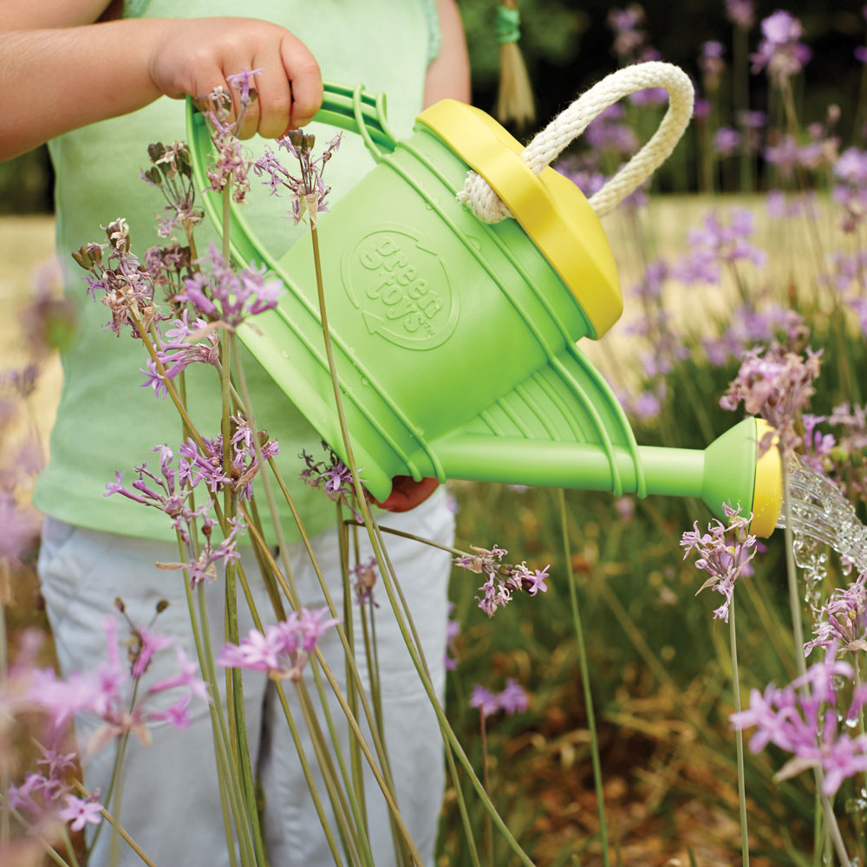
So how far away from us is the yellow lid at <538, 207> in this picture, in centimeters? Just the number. 55.8
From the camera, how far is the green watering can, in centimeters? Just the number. 57.5
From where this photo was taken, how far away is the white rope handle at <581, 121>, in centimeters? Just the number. 54.7
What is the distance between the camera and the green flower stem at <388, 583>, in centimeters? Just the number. 51.2
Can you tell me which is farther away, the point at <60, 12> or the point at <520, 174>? point at <60, 12>
